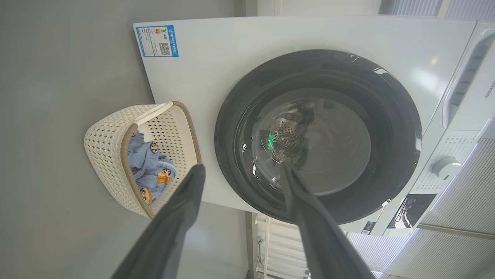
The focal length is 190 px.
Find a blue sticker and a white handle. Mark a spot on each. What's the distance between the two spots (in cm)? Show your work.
Blue sticker: at (157, 36), depth ≈ 42.3 cm
White handle: at (157, 111), depth ≈ 37.3 cm
Gap in the image plane ≈ 17.6 cm
Depth gap = 42.3 - 37.3 = 5.0 cm
Total distance = sqrt(gap in the image plane^2 + depth gap^2) = sqrt(17.6^2 + 5.0^2) = 18.3 cm
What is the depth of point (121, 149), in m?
0.33
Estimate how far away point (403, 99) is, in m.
0.35
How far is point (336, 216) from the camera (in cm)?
50.6
